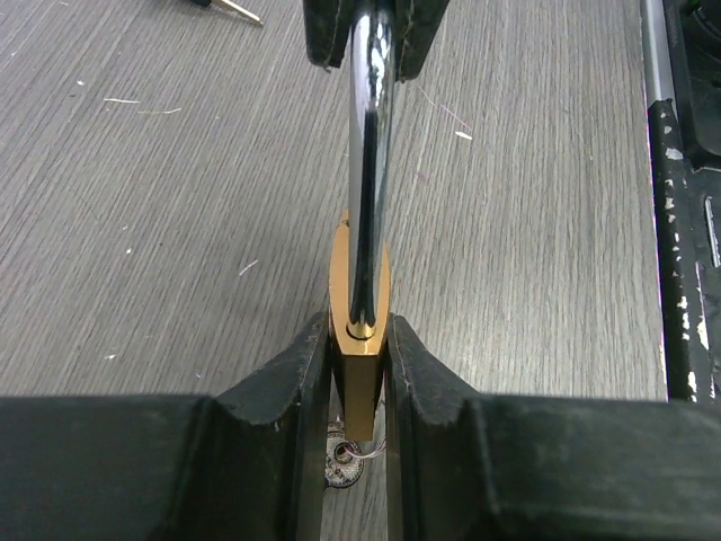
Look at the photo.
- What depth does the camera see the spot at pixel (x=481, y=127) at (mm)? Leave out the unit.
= 224
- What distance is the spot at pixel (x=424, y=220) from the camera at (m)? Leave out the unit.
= 0.198
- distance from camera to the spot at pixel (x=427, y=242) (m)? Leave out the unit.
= 0.194
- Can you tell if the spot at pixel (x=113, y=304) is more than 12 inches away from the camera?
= No.
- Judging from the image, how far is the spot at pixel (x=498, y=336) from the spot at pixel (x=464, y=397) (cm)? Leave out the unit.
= 10.6
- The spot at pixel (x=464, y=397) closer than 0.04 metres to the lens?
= No.
